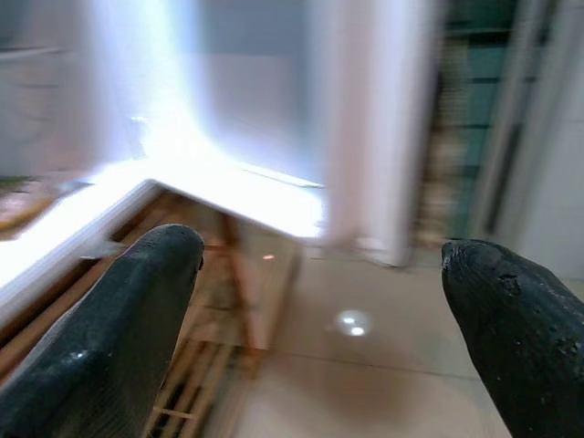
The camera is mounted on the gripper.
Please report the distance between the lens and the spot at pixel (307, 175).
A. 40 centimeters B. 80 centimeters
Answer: A.
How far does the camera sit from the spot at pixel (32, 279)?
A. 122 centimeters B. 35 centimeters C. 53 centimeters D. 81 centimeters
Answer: B.
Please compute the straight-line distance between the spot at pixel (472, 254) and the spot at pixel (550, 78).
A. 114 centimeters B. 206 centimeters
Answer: A.
